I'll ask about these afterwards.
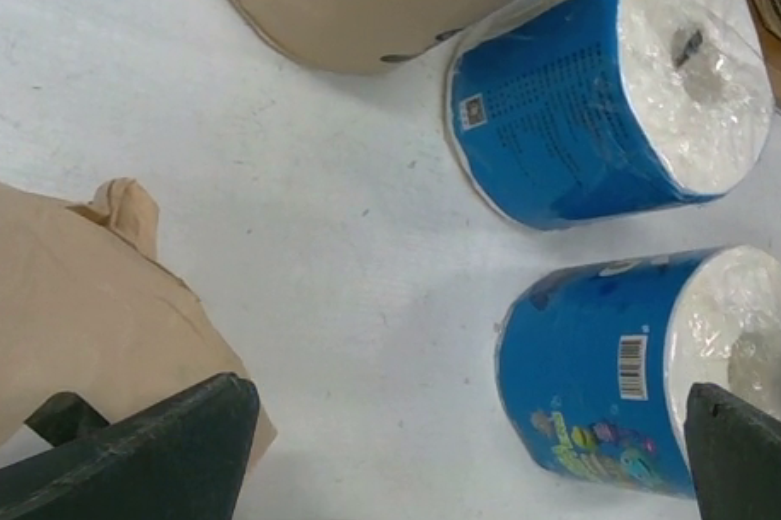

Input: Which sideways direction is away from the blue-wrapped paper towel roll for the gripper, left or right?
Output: left
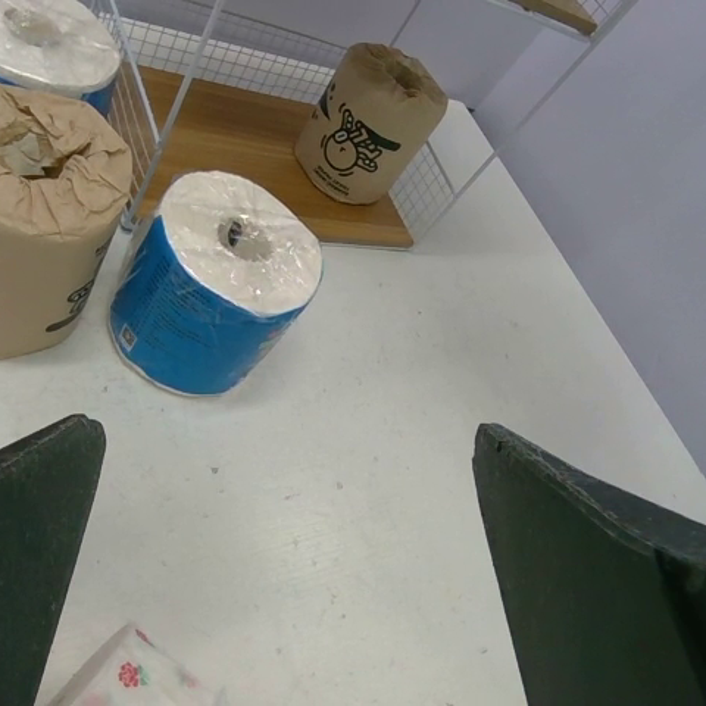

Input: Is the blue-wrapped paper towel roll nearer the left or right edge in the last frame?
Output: left
